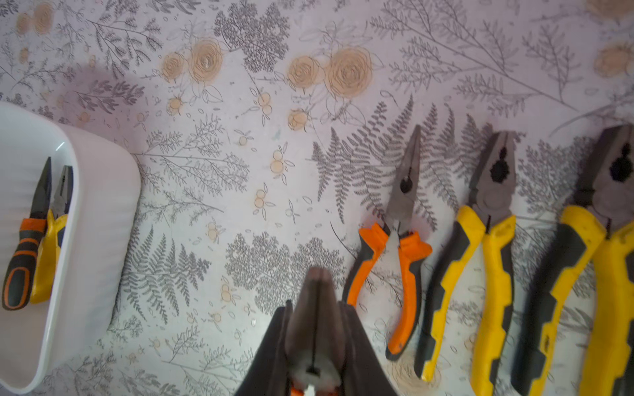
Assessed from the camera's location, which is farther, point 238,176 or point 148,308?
point 148,308

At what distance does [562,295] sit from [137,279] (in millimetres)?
381

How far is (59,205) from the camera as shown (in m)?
0.261

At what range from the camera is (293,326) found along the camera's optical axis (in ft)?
0.222

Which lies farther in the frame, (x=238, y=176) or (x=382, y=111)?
(x=238, y=176)

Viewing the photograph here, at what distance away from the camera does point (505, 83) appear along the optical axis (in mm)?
161

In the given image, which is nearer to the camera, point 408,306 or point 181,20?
point 408,306

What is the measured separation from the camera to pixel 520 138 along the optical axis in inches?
6.27

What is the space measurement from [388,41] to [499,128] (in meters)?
0.105

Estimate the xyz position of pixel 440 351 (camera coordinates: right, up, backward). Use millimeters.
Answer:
(101, -116, -176)

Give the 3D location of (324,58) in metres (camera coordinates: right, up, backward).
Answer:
(0.011, 0.111, -0.195)

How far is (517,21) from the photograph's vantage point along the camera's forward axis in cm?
15.8

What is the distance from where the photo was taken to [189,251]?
237 mm

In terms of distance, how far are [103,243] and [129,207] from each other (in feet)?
0.130

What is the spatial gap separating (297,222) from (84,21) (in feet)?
1.137

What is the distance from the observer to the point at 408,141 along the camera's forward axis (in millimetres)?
179

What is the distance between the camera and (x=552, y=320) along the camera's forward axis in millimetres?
143

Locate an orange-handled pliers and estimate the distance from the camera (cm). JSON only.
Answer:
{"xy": [317, 309], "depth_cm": 6.8}
